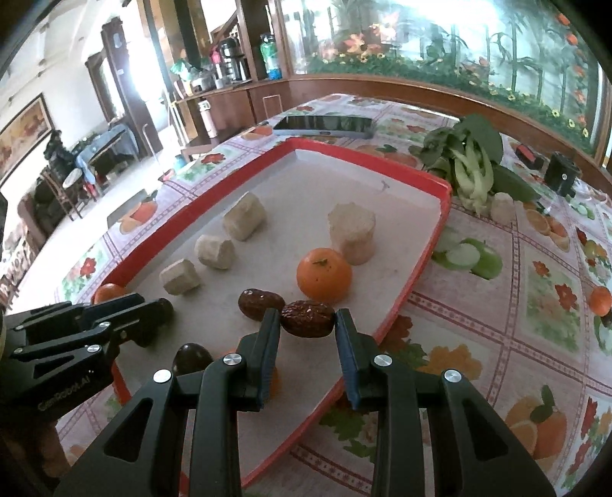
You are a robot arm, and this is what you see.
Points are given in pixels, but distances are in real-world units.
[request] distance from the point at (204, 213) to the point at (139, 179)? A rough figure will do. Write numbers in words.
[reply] Two thousand nine hundred twelve millimetres.
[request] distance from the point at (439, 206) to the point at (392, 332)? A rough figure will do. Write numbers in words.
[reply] One hundred twenty-nine millimetres.
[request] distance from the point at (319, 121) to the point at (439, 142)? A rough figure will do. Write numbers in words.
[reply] Two hundred ten millimetres.
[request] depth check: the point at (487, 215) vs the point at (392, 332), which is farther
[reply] The point at (487, 215).
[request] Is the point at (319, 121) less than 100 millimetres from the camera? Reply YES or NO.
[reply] NO.
